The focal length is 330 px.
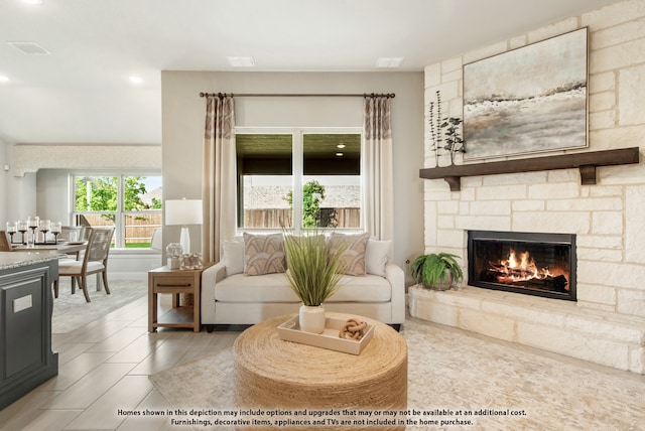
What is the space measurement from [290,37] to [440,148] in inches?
76.8

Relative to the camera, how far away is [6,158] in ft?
18.3

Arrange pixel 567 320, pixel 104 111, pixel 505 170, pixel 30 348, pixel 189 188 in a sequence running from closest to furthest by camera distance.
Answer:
pixel 30 348 < pixel 567 320 < pixel 505 170 < pixel 189 188 < pixel 104 111

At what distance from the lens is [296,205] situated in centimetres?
414

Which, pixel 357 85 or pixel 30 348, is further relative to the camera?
pixel 357 85

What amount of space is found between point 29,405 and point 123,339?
1026 millimetres

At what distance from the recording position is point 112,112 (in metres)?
5.00

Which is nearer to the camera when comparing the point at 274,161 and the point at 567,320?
the point at 567,320

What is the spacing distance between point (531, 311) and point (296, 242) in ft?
7.32

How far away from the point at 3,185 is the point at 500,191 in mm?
7469

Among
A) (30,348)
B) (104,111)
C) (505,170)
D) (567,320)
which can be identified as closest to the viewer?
(30,348)

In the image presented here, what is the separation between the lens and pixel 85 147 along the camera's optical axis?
219 inches

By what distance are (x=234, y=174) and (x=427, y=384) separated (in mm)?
2987

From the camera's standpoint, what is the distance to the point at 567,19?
286cm

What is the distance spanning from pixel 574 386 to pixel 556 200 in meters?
1.56

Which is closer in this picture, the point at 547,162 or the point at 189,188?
the point at 547,162

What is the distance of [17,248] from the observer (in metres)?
3.85

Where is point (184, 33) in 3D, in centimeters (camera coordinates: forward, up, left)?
(308, 171, 129)

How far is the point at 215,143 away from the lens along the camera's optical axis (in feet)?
12.8

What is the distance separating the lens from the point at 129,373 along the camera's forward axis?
89.0 inches

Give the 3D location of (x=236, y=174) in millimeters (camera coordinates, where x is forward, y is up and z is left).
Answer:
(4055, 505, 1065)

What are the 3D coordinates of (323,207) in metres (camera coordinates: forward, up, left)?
(4.15, 0.10, -0.01)

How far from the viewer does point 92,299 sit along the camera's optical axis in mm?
4297
